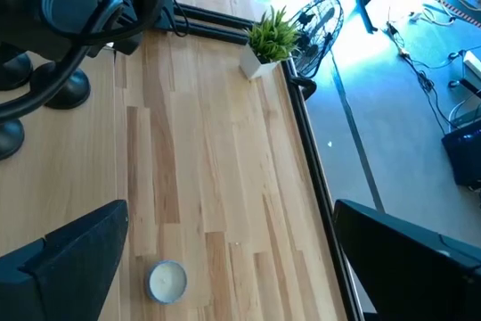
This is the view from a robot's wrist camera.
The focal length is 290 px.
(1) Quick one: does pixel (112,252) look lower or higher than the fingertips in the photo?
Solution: lower
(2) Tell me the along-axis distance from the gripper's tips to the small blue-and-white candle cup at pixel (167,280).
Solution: 25.2 cm
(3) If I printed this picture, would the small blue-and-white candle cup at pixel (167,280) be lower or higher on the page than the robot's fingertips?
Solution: lower
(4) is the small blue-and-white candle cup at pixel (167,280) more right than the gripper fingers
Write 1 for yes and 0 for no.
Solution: 0
